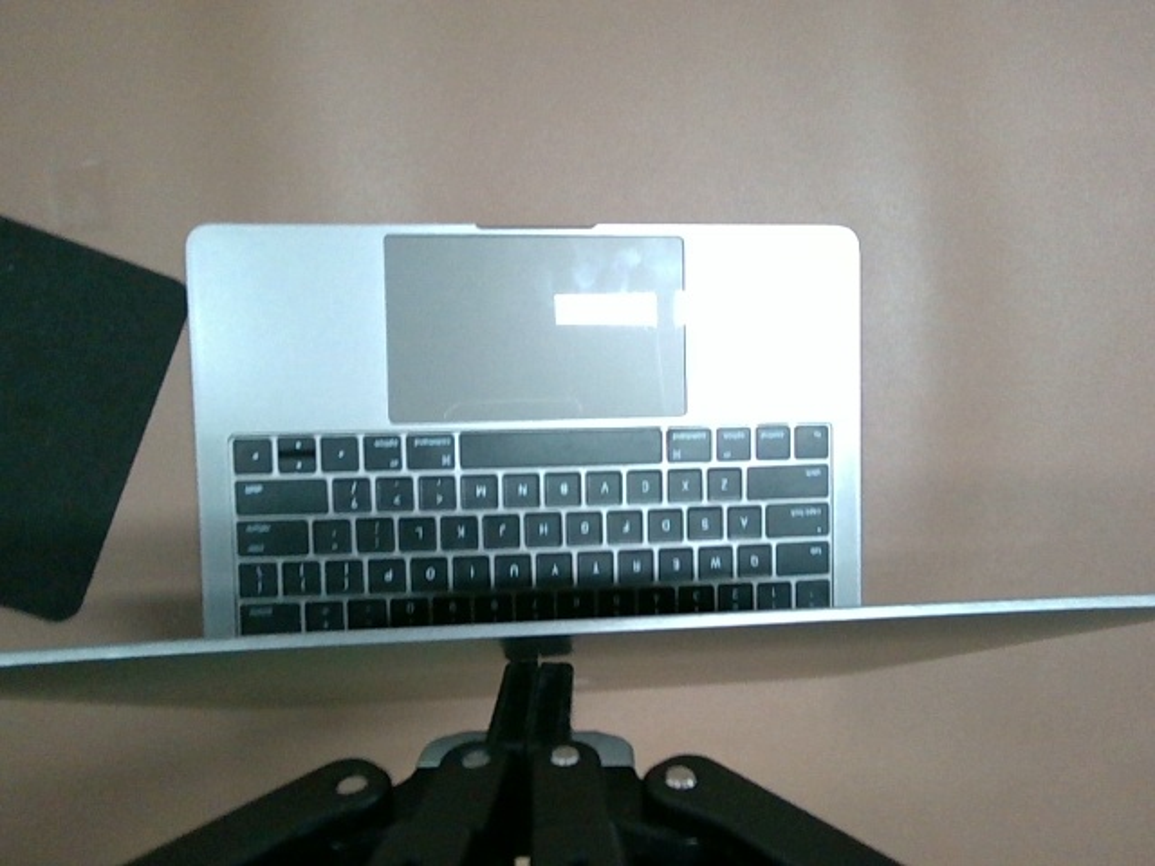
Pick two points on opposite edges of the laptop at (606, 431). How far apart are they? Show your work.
Physical size ~ 30.1 cm
Edge pixels: (197, 431), (858, 431)
Size in the image = 858 - 197 = 661 px
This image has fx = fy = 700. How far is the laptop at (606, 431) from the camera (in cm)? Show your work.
Distance = focal length * physical size / size in the image = 700 * 30.1 / 661 = 31.9 cm
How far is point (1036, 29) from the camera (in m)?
0.34
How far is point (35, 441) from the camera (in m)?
0.30
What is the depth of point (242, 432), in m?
0.31
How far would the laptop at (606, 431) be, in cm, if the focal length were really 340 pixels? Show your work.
Distance = focal length * physical size / size in the image = 340 * 30.1 / 661 = 15.5 cm
